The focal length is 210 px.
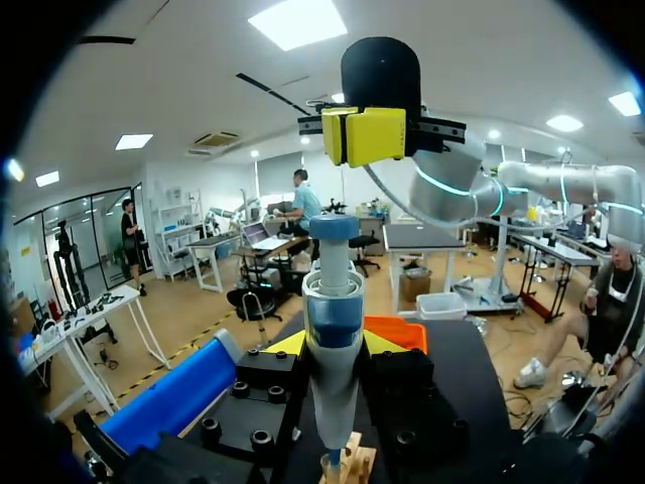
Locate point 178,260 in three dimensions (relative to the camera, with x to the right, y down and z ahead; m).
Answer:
(-3.156, 0.176, 3.575)

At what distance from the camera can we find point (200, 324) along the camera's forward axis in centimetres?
203.4

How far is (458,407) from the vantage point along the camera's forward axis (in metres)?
0.324

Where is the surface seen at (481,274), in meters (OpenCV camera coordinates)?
(2.280, 0.348, 2.704)

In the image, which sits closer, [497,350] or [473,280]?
[497,350]

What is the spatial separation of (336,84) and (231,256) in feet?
14.241

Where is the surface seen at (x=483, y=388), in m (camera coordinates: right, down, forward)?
(0.373, 0.338, 0.348)

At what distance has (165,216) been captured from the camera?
3.534 m

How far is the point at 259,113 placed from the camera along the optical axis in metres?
2.630

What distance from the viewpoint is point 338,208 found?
465.0cm

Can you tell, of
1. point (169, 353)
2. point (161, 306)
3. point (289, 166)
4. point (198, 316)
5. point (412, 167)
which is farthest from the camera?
point (289, 166)

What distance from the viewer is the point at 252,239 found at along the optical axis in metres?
2.155

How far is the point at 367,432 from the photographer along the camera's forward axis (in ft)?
1.049

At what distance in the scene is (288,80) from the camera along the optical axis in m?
1.812

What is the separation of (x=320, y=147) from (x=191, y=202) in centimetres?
349.4

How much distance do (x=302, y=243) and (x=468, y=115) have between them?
352.1 centimetres

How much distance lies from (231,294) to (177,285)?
9.613ft

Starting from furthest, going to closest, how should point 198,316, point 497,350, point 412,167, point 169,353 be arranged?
point 412,167 > point 198,316 > point 169,353 > point 497,350

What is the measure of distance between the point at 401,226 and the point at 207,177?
4.672 m

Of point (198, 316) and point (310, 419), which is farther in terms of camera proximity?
point (198, 316)

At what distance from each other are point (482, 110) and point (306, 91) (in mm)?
2737

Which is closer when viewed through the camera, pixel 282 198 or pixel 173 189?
pixel 173 189

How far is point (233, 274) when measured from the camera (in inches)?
140.90
